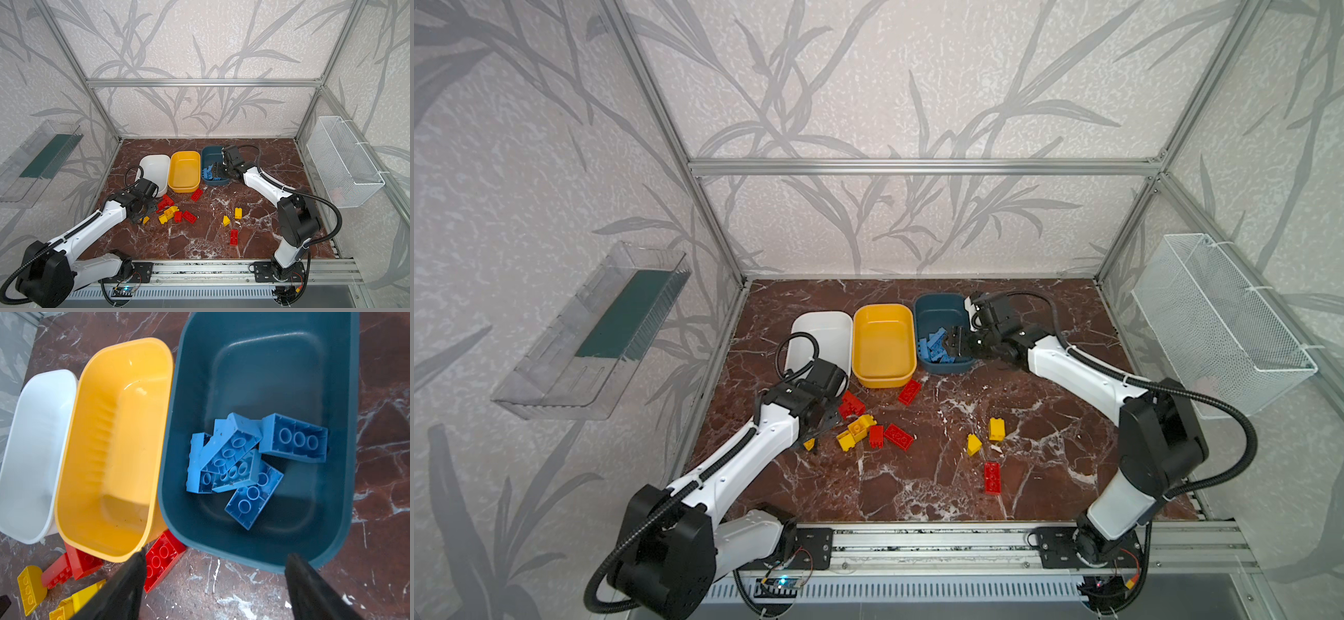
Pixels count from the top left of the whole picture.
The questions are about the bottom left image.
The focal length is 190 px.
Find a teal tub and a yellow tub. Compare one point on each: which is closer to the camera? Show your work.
Teal tub: pixel (271, 327), depth: about 22.5 cm
Yellow tub: pixel (125, 370), depth: about 29.1 cm
Compare the depths: 22.5 < 29.1
Closer to the camera: teal tub
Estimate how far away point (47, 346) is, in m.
0.462
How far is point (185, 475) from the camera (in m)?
0.224
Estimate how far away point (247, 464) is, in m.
0.185
